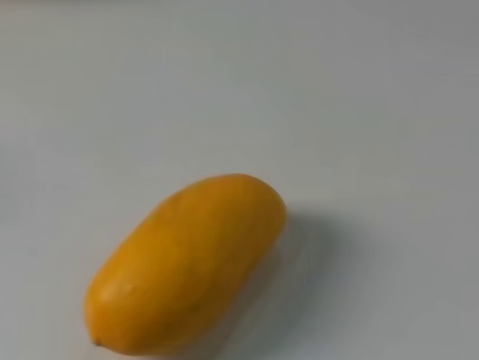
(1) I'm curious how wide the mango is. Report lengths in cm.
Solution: 5.7 centimeters
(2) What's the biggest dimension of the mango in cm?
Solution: 11.2 centimeters
